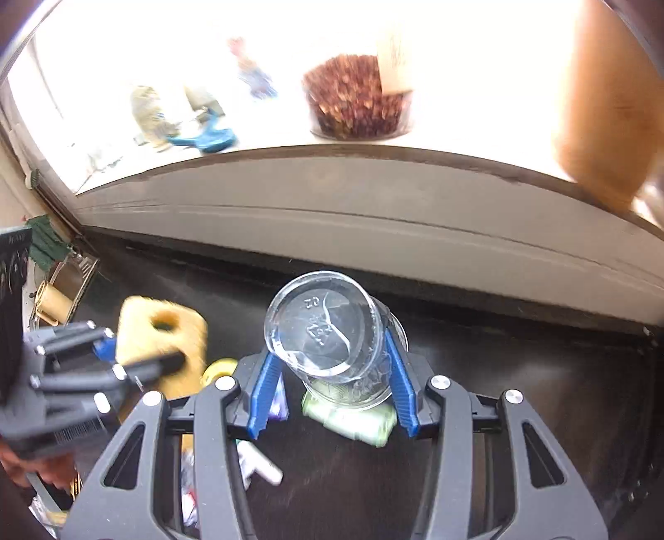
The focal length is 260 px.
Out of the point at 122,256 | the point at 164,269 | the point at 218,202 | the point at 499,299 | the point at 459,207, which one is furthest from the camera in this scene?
the point at 122,256

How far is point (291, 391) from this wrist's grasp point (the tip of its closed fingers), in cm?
12.9

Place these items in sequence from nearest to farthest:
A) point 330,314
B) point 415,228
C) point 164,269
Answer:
point 330,314 < point 415,228 < point 164,269

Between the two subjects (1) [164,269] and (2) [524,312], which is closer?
(2) [524,312]

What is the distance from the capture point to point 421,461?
0.544ft

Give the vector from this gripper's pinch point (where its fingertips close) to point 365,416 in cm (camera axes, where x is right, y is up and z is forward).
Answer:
(2.5, -7.9, 5.4)

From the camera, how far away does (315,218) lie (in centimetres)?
19.6

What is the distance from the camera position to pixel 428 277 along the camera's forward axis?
0.691 ft

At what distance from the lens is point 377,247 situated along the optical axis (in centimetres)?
20.3

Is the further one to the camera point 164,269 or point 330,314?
point 164,269

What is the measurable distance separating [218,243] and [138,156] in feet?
0.564

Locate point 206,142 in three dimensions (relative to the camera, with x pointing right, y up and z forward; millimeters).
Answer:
(-90, 92, 148)

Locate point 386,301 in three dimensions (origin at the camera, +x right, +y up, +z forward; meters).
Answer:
(0.050, -0.027, 0.240)

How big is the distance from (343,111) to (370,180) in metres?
0.046

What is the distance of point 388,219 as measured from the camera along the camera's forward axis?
0.172 metres

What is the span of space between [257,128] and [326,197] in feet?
0.231

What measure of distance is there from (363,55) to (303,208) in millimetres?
120

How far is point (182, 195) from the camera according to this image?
223 mm

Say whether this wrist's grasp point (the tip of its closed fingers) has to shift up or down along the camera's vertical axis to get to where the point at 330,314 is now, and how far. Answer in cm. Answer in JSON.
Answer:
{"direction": "up", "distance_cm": 1.9}

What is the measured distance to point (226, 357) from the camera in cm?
25.5

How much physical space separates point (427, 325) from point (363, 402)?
0.129 m

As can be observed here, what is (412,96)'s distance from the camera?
4.26 inches

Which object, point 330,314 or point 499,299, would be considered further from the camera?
point 499,299

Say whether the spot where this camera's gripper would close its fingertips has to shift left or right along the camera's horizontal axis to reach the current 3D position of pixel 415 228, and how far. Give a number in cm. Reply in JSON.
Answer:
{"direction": "right", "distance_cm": 5.6}

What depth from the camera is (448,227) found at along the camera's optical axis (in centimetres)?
15.8

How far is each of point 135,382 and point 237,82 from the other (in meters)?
0.205

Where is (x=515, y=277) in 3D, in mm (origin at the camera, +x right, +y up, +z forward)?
(148, -4, 170)
